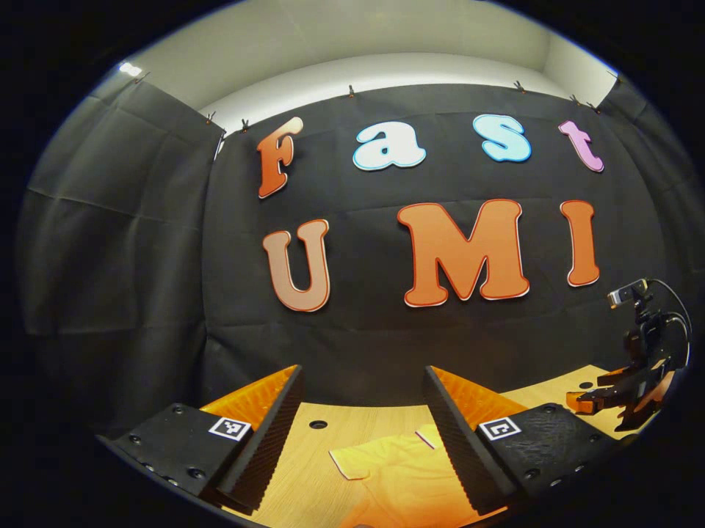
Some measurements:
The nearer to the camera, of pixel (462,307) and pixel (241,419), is pixel (241,419).
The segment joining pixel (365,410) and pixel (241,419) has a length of 73.1 cm.
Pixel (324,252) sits 71.5 cm from the camera.
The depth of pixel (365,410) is 63.1 cm.
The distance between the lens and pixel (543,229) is 52.6 cm.
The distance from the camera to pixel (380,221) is 66.6 cm.
